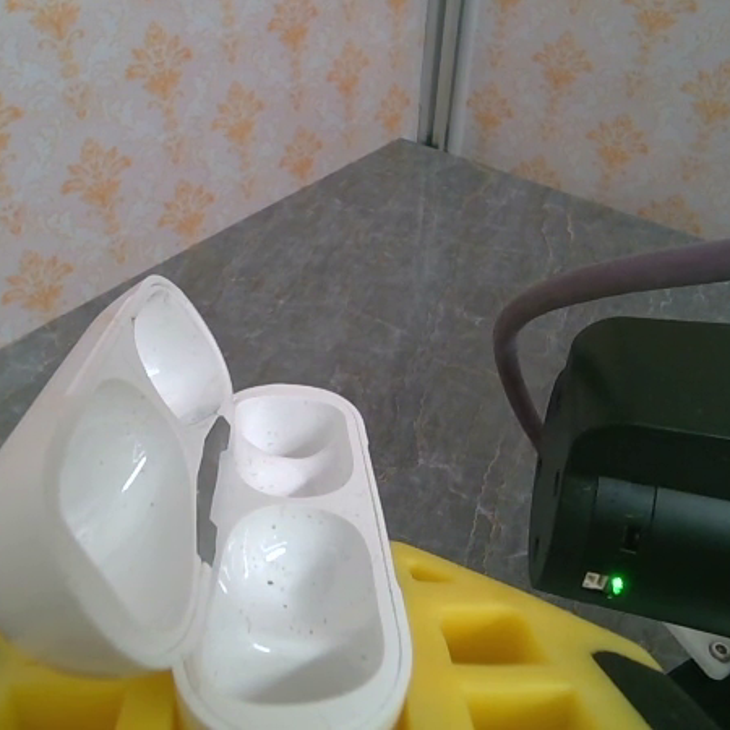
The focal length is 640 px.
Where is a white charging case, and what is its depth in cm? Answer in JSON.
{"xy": [278, 631], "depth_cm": 6.5}
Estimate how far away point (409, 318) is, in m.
0.485
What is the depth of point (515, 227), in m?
0.572
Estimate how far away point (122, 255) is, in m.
0.532
